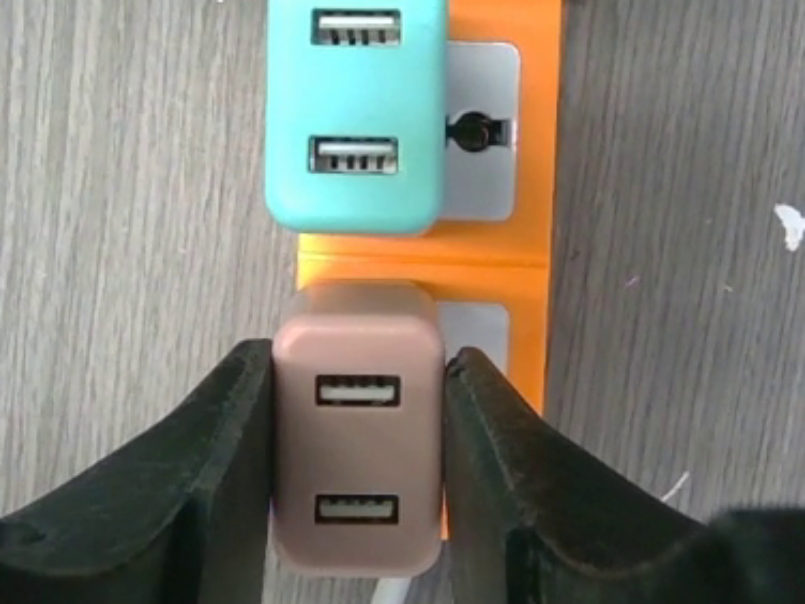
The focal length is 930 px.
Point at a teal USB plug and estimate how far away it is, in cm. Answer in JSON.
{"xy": [356, 5], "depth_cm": 12.9}
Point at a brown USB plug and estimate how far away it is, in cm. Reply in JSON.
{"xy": [356, 343], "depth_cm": 13.4}
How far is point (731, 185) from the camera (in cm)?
20.5
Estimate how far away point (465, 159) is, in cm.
17.6
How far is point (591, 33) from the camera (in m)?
0.20
